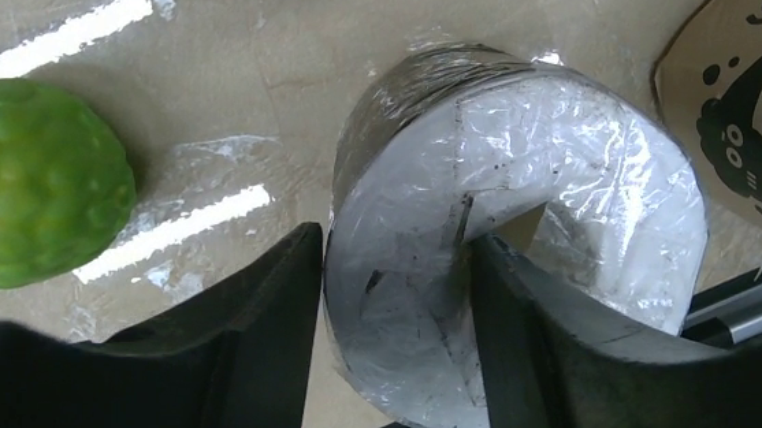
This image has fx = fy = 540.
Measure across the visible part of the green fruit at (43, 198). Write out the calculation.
Physical size ≈ 6.6 cm
Opposite edges: (43, 85), (43, 279)
Size in the image = 279 - 85 = 194 px
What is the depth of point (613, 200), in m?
0.133
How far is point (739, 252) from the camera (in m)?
0.261
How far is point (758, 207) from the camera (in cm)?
19.5
